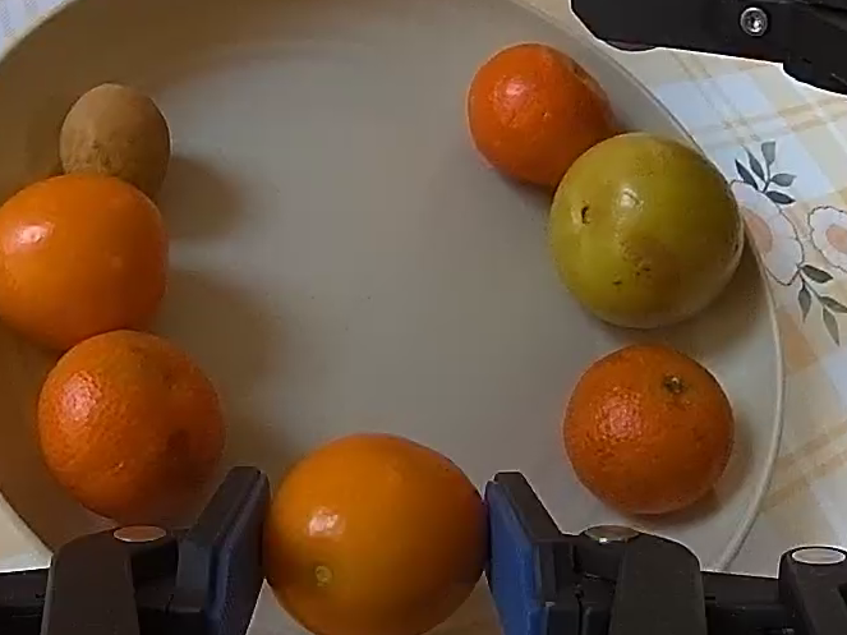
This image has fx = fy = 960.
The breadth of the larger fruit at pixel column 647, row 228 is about 4.5 centimetres.
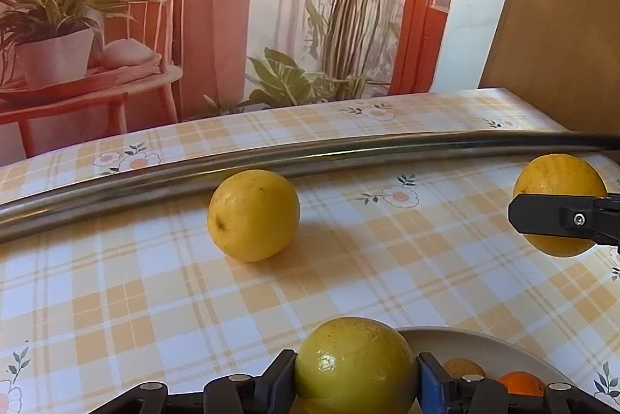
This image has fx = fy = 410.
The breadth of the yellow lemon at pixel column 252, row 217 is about 5.4 centimetres.
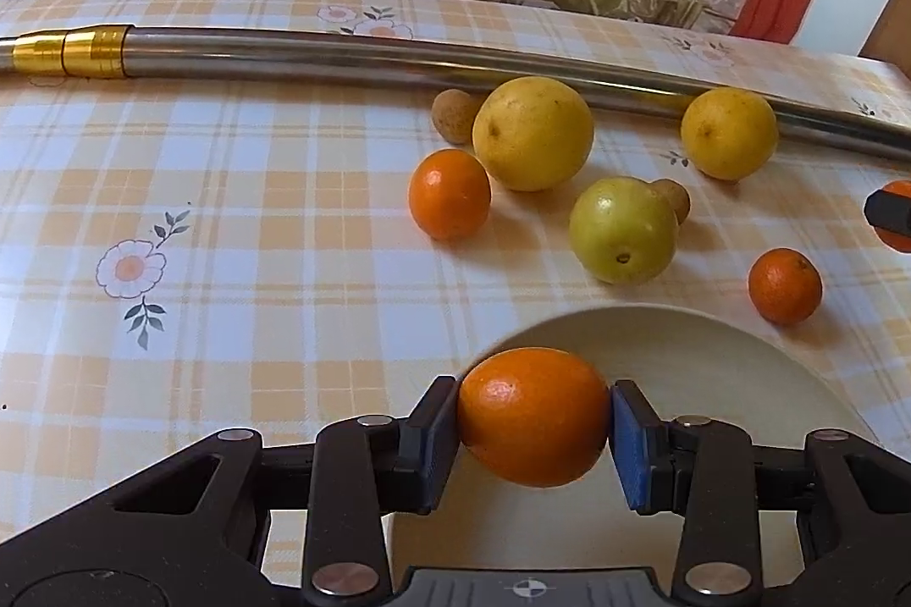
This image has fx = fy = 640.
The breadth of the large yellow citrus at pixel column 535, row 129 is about 5.6 centimetres.
